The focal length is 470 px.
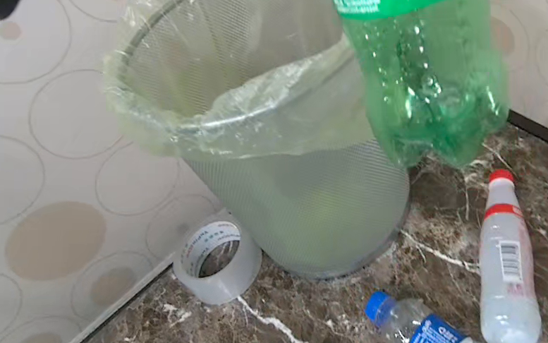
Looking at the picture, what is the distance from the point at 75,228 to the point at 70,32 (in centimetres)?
23.5

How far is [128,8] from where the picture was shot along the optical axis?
53.9cm

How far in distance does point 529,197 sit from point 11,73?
1.938 feet

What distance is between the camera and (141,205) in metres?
0.71

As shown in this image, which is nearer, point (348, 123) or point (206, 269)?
point (348, 123)

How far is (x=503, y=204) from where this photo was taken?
19.90 inches

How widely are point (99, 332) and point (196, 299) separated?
129 millimetres

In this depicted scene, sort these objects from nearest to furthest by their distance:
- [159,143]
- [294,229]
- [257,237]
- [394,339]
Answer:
[159,143] → [394,339] → [294,229] → [257,237]

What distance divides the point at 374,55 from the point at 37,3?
0.47 metres

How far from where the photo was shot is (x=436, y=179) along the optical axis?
612 millimetres

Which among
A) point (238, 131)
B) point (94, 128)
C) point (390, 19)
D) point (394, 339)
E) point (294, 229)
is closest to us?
point (390, 19)

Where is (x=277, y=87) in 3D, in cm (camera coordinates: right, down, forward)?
(0.6, -6.0, 36.3)

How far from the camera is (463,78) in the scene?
0.540ft

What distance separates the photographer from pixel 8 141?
0.59 meters

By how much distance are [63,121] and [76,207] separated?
0.361 feet

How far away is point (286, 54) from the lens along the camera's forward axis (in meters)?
0.60

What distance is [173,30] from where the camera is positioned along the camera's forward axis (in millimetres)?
552

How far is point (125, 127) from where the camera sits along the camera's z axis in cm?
44.6

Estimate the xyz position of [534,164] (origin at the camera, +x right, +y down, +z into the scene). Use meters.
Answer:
(0.341, -0.006, 0.562)

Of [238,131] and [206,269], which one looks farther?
[206,269]

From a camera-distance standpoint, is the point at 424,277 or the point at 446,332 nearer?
the point at 446,332

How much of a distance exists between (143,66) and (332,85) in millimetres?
231

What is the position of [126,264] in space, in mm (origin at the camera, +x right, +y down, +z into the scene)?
(-192, 117, 742)
